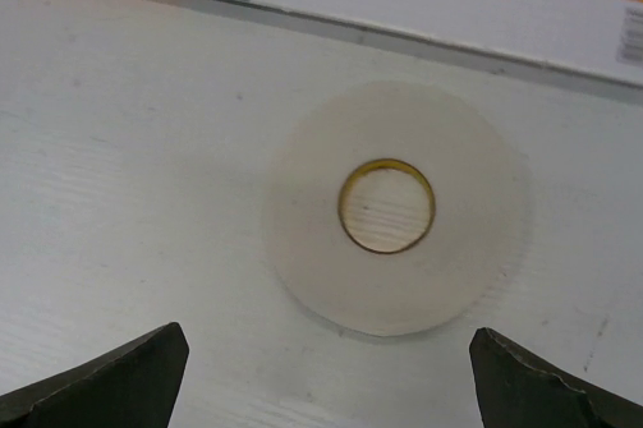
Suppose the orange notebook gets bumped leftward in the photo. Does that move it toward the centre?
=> yes
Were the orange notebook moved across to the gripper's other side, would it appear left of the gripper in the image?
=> yes
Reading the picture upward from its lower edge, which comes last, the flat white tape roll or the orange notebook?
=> the orange notebook
